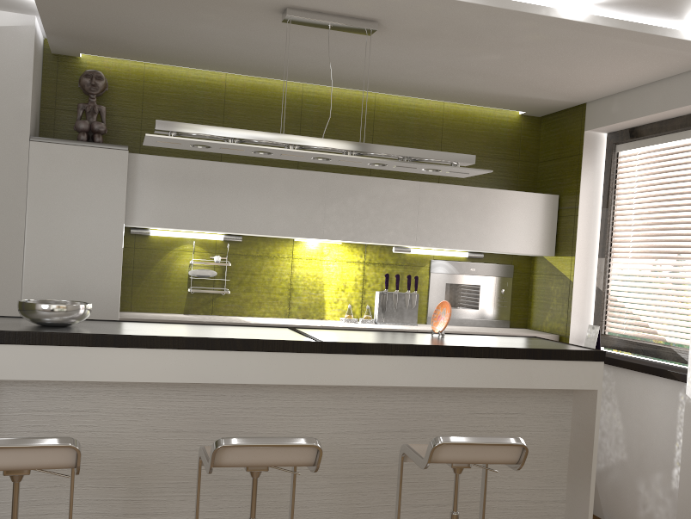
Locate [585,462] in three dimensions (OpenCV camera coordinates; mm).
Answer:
(1220, 1030, 3854)

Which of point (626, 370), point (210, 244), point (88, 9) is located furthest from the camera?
point (210, 244)

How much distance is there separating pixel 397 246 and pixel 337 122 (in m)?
0.96

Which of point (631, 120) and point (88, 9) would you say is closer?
point (88, 9)

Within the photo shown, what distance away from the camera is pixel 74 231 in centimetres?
435

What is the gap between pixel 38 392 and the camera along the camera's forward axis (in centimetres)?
323

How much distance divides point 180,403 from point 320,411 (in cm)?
66

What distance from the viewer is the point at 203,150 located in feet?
12.1

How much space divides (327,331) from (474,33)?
65.7 inches

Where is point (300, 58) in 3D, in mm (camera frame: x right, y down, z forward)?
(-266, -1175, 4514)

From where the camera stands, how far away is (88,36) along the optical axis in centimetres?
431

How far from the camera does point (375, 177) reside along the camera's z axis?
5.01m

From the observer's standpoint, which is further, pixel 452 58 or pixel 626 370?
pixel 626 370

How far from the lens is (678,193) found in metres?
4.57

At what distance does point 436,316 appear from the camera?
4.15 m

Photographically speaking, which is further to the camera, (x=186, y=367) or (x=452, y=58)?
(x=452, y=58)

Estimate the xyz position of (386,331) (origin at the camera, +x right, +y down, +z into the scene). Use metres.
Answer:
(0.22, 0.39, 4.15)

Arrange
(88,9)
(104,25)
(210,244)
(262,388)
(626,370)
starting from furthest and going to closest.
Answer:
1. (210,244)
2. (626,370)
3. (104,25)
4. (88,9)
5. (262,388)

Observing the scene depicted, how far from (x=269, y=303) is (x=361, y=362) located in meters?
1.82

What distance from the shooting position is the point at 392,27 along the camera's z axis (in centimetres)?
381

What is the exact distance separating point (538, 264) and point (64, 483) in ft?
12.0

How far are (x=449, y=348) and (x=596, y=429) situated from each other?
91 cm

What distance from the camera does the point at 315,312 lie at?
525cm
